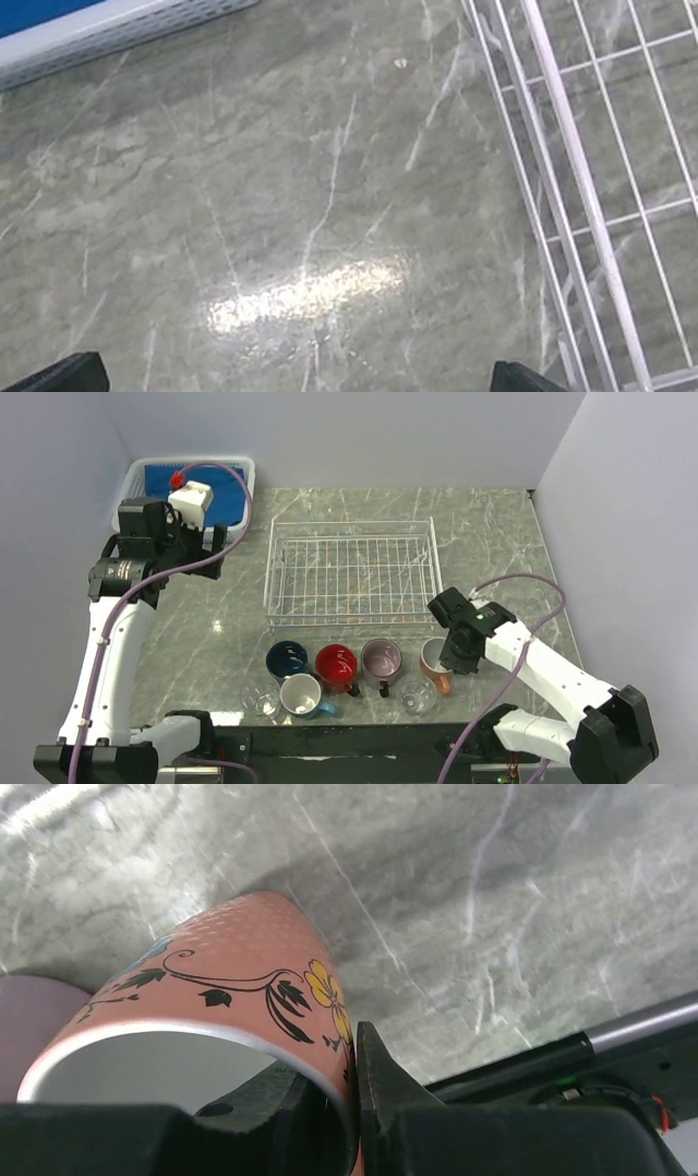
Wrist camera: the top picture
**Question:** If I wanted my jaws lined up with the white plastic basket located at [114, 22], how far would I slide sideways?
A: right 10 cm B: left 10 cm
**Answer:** B

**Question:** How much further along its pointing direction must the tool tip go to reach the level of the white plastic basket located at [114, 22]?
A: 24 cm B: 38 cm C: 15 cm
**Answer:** A

